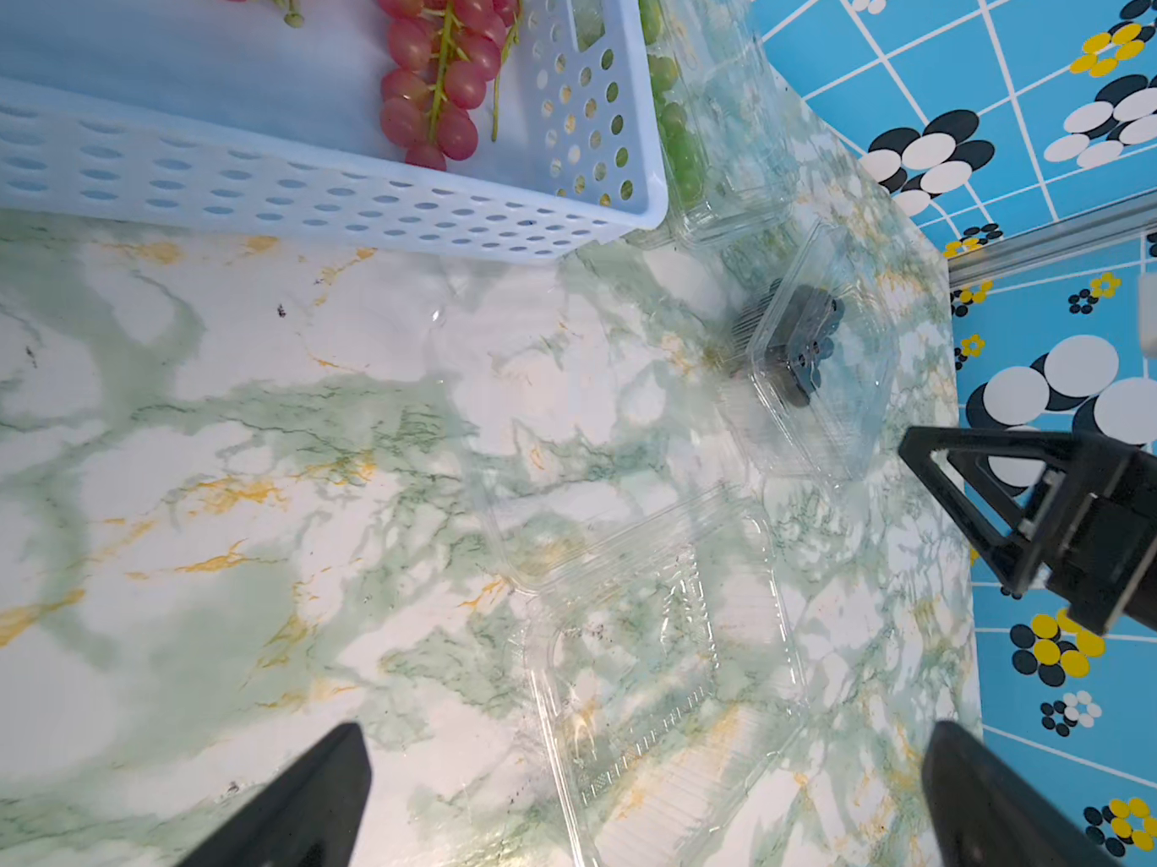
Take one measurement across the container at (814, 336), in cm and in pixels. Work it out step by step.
Real size ≈ 23.2 cm
Opposite edges: (792, 475), (834, 226)
Size in the image = sqrt((834 - 792)^2 + (475 - 226)^2) = 253 px
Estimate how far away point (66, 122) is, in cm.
13.0
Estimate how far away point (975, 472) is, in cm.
30.4
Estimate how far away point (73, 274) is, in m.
0.184
